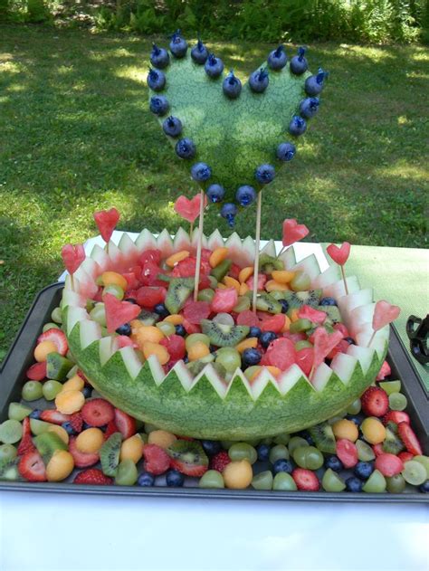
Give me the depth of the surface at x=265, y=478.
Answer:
roughly 33.4 inches
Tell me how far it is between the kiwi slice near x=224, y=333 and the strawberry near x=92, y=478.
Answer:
roughly 7.4 inches
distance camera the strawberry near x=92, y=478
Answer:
roughly 33.4 inches
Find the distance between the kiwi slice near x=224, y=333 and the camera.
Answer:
roughly 35.6 inches
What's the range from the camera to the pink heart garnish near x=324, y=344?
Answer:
roughly 33.0 inches
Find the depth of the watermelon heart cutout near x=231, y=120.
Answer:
roughly 33.0 inches
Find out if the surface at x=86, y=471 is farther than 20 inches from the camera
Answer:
yep
